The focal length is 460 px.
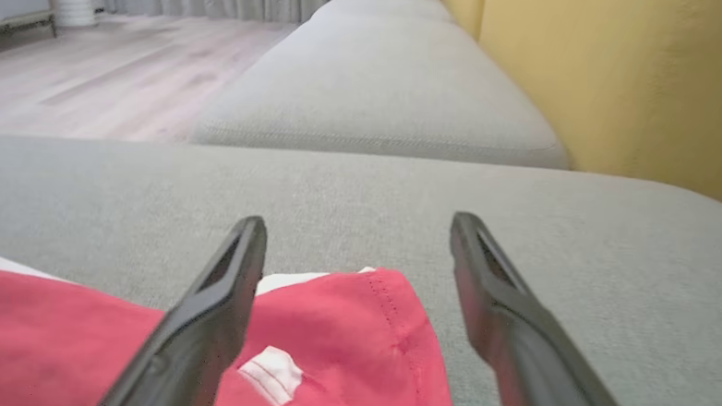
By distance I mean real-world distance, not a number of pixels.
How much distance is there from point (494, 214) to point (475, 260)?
0.279 meters

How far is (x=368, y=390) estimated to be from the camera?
186 mm

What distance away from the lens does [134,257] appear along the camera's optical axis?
278 mm

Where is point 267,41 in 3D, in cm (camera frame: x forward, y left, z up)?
(287.8, 60.2, 104.3)

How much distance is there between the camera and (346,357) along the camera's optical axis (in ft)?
0.630

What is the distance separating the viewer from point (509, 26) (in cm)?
114.9

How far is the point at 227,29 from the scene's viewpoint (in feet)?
10.372

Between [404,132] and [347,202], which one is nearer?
[347,202]

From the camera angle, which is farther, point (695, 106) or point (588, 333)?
point (695, 106)

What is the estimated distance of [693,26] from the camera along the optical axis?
0.495 m

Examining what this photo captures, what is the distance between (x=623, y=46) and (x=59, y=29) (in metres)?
3.442

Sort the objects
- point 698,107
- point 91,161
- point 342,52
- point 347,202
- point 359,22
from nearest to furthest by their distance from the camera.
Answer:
point 347,202
point 91,161
point 698,107
point 342,52
point 359,22

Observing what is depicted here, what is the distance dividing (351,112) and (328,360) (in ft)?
1.619

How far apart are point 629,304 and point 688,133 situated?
380mm

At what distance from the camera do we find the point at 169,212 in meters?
0.325

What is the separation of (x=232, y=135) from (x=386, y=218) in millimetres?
357

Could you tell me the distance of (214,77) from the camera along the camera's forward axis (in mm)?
2076

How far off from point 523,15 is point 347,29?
0.434 metres

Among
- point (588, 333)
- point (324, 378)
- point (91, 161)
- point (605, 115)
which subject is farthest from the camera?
point (605, 115)

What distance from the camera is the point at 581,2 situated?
717 millimetres

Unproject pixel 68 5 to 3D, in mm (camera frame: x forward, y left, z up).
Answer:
(2845, 1901, 1284)

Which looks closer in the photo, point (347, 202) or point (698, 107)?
point (347, 202)

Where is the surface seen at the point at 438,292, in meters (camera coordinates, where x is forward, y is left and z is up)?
(0.272, -0.046, -0.053)
